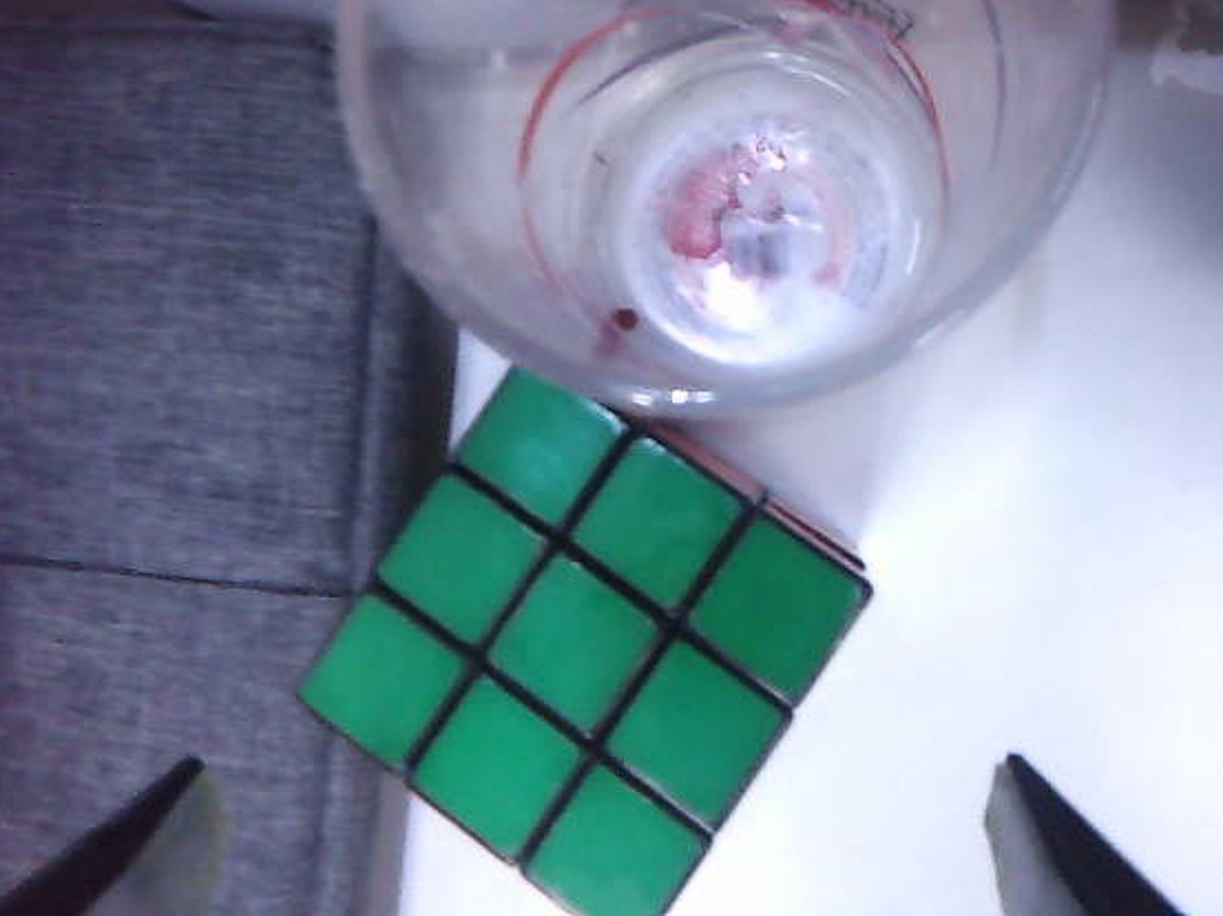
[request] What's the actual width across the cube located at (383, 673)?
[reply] 0.8 in
